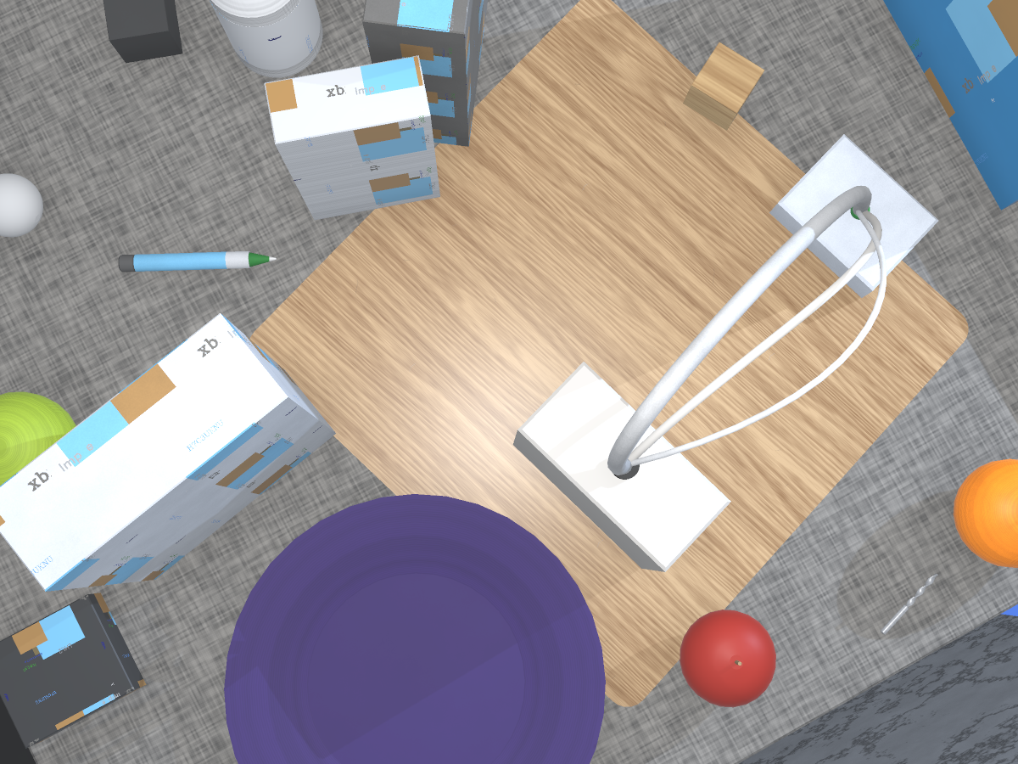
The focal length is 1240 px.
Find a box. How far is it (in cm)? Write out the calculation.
Pixel: (356, 137)
Edge pixels: (280, 153), (431, 126)
Apparent size = sqrt((431 - 280)**2 + (153 - 126)**2) = 153 px
Actual size ~ 9.2 cm
Distance from the camera = focal length * actual size / apparent size = 1240 * 9.2 / 153 = 74.6 cm
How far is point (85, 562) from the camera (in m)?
0.65
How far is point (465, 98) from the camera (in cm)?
80.6
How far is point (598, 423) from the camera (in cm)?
76.2
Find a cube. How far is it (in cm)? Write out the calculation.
Pixel: (723, 86)
Edge pixels: (704, 115), (741, 56)
Apparent size = sqrt((741 - 704)**2 + (115 - 56)**2) = 70 px
Actual size ~ 4.9 cm
Distance from the camera = focal length * actual size / apparent size = 1240 * 4.9 / 70 = 86.8 cm
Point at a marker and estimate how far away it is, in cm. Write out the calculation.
Pixel: (191, 261)
Edge pixels: (118, 263), (276, 258)
Apparent size = sqrt((276 - 118)**2 + (263 - 258)**2) = 158 px
Actual size ~ 11.0 cm
Distance from the camera = focal length * actual size / apparent size = 1240 * 11.0 / 158 = 86.3 cm
